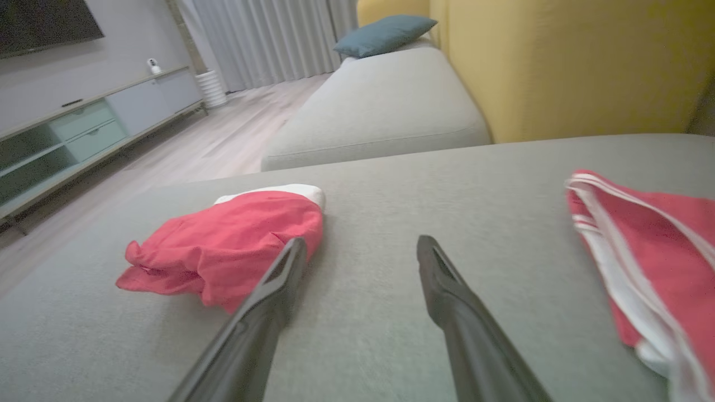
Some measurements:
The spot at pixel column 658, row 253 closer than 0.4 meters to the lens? yep
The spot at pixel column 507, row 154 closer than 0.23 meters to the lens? nope
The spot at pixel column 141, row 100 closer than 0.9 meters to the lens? nope
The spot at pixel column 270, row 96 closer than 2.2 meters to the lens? nope
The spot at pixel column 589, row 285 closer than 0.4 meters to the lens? yep
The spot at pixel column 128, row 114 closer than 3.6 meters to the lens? yep
